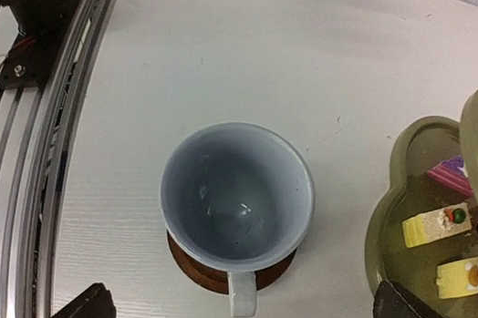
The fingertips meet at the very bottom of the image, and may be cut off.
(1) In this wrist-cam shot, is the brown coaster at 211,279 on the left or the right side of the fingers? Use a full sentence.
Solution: From the hand's current position, the brown coaster at 211,279 is to the left.
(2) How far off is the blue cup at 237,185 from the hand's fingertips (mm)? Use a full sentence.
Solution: The separation between the fingertips and the blue cup at 237,185 measures 138mm.
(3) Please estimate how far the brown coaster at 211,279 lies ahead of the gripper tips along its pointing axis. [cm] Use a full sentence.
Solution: The forward offset of the brown coaster at 211,279 from the gripper's fingertips along the gripper's pointing direction is 10.0cm.
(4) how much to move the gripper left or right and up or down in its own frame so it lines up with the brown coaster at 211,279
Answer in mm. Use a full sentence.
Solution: The sideways and vertical offset from the gripper's axis to the brown coaster at 211,279 is 26mm left and 109mm down.
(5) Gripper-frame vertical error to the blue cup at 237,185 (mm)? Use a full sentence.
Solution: The up/down move of the end effector in its own frame that lines it up with the blue cup at 237,185 is 40mm down.
